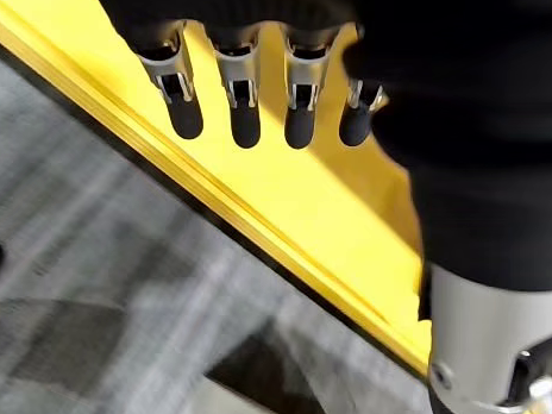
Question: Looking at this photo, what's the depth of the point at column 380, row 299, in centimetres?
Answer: 48.6 centimetres.

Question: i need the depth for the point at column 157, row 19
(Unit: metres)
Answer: 0.088 metres.

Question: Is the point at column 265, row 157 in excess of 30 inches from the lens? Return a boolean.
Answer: False

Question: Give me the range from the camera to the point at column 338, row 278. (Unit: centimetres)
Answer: 46.0 centimetres.

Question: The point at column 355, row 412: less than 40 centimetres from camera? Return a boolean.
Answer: False

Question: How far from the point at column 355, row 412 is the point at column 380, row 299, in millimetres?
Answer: 344 millimetres.

